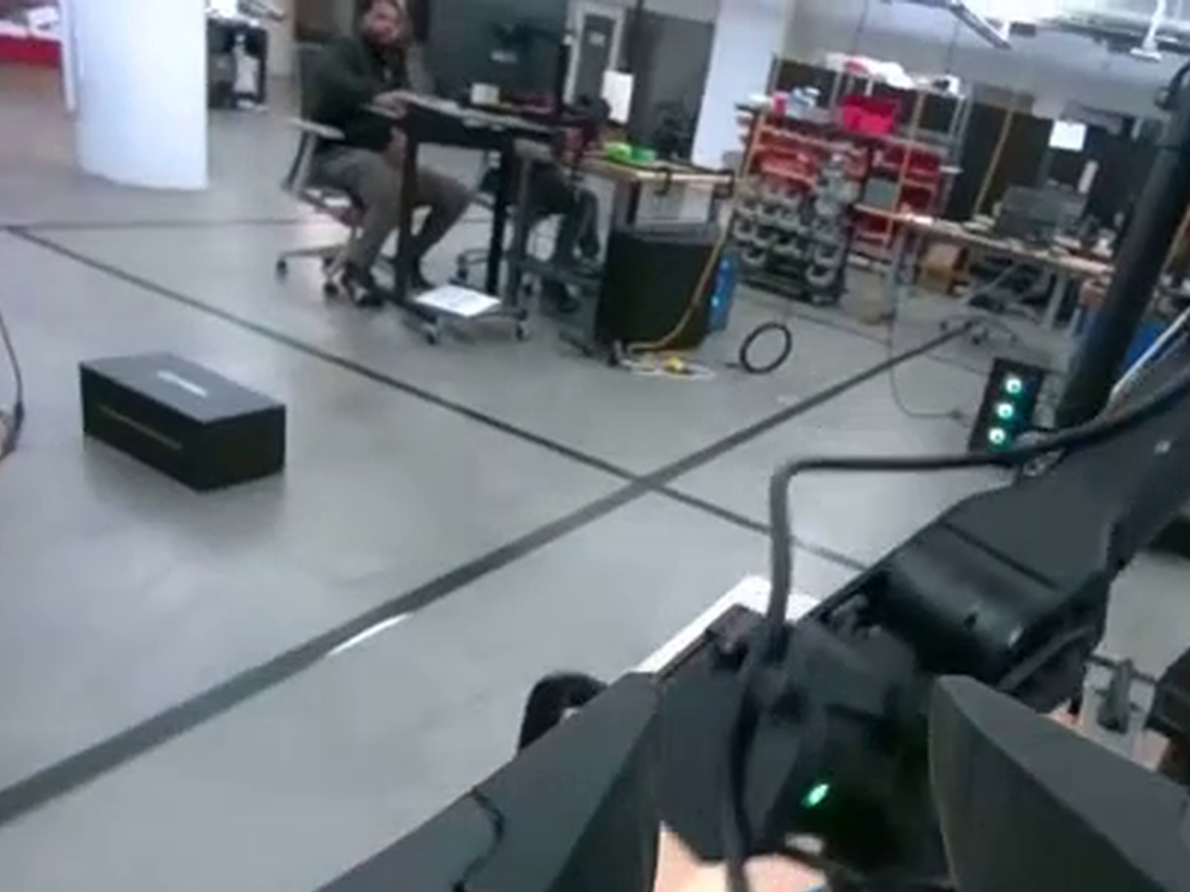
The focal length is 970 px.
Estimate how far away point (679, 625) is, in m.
2.56
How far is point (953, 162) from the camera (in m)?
5.05
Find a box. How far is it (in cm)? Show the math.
Position in the image: (197, 426)
Edge pixels: (81, 375), (281, 466)
Span in pixels = √((281 - 81)² + (466 - 375)²) = 220 px
Actual span ≈ 63.7 cm
Distance from the camera = focal length · actual span / span in pixels = 970 · 63.7 / 220 = 280.9 cm
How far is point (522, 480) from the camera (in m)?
3.18
